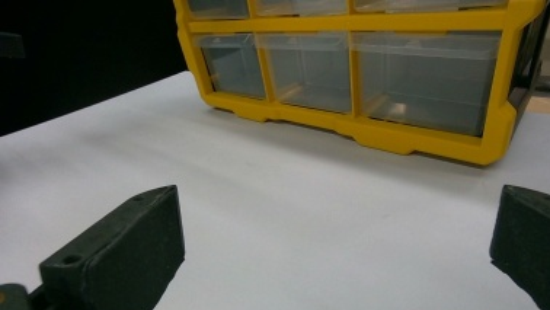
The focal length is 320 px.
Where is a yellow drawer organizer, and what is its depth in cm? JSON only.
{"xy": [412, 80], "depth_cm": 27.1}
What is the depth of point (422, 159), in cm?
28.7
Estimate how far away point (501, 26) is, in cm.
20.3
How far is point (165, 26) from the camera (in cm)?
103.3
